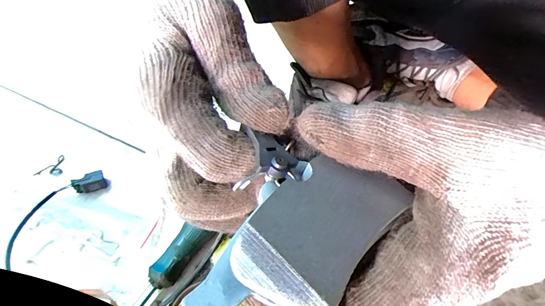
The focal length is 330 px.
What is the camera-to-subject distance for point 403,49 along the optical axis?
0.407 meters

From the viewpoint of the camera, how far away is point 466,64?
14.96 inches

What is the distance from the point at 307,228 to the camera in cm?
11.8

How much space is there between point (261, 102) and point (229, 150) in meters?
0.025

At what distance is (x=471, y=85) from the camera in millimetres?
377

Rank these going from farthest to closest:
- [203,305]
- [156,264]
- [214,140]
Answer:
[156,264], [214,140], [203,305]

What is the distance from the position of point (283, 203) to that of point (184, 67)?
0.074m

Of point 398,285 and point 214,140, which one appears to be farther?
point 214,140

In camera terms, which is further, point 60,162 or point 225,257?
point 60,162

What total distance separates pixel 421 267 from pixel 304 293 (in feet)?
0.130

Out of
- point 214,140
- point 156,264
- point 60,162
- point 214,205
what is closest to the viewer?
point 214,140

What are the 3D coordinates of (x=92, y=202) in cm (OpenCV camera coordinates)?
(-18.3, 5.0, 33.1)

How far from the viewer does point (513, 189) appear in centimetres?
11.0

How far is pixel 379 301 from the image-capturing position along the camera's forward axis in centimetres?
10.6

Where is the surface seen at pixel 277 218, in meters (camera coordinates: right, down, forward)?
(0.002, 0.023, 0.117)

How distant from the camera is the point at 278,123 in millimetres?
139

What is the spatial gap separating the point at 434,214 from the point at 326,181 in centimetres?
4.0

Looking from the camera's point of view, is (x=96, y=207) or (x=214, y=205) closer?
(x=214, y=205)

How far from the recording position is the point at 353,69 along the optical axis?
278 mm

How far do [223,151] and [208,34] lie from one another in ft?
0.175

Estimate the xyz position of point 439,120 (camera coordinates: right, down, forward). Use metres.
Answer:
(0.061, -0.012, 0.119)

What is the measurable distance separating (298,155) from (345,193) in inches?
1.19

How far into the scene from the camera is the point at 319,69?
0.264m
